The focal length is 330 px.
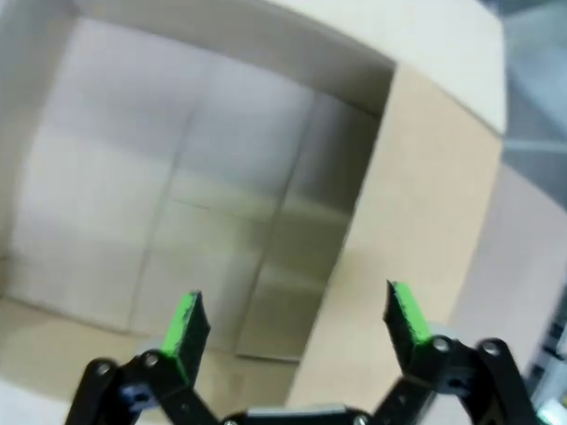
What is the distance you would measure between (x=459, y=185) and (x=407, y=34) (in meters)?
0.102

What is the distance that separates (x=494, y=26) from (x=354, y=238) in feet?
0.692

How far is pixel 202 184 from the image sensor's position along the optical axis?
25.5 cm

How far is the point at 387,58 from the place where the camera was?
6.87 inches

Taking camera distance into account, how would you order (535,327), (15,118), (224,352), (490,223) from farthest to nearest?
1. (535,327)
2. (490,223)
3. (224,352)
4. (15,118)

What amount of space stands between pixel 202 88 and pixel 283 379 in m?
0.250

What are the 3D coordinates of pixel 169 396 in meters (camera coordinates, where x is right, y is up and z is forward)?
(-0.032, -0.051, 0.080)

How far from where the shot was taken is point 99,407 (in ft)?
0.239

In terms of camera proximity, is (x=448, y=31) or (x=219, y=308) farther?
(x=219, y=308)

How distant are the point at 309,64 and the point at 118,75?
0.471 feet

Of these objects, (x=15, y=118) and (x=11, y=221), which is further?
(x=11, y=221)

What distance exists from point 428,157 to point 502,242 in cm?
30.2

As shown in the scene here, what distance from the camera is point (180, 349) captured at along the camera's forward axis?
10.3 centimetres

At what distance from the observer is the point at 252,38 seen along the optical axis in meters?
0.198

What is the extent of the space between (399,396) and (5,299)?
0.302 metres

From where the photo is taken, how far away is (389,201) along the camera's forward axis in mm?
179

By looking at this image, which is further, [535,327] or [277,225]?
[535,327]

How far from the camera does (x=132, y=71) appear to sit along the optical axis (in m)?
0.224

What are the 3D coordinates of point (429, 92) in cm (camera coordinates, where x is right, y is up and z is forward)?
(8.6, 7.1, 17.8)

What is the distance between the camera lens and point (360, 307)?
18.5cm

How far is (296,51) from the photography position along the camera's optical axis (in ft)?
0.662

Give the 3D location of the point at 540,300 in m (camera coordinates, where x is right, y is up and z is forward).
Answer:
(0.453, -0.152, 0.454)

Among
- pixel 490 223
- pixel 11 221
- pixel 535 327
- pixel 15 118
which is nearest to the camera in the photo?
pixel 15 118
